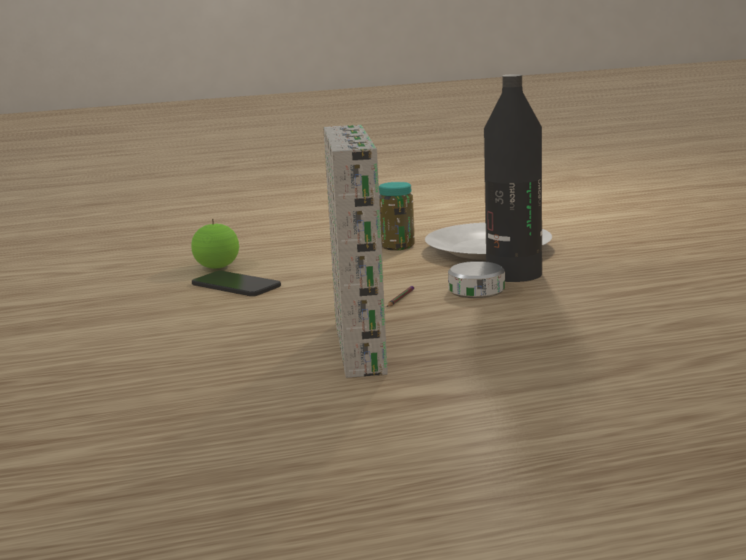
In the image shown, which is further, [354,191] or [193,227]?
[193,227]

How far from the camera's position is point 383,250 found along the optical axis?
5.913 feet

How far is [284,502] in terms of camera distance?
943 mm

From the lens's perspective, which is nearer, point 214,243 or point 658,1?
point 214,243

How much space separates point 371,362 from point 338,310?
10.5cm

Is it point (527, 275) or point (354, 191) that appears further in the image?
point (527, 275)

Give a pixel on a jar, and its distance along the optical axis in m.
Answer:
(396,216), 1.773 m

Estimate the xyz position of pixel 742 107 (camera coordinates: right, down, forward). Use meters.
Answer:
(1.211, -0.564, 3.342)

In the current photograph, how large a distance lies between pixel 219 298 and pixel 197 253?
166 millimetres

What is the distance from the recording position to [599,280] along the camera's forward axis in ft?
5.139

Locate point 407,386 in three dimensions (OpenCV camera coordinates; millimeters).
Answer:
(41, 125, 1195)

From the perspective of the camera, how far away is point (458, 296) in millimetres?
1522

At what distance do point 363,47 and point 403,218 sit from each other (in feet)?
9.533

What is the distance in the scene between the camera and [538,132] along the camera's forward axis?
5.023ft

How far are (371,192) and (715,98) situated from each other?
277.9 centimetres

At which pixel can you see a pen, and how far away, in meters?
[401,296], 1.517 meters

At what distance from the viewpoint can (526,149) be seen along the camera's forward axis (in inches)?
59.95

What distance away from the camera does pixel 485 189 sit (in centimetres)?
157.5

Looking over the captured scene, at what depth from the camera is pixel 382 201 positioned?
5.830ft
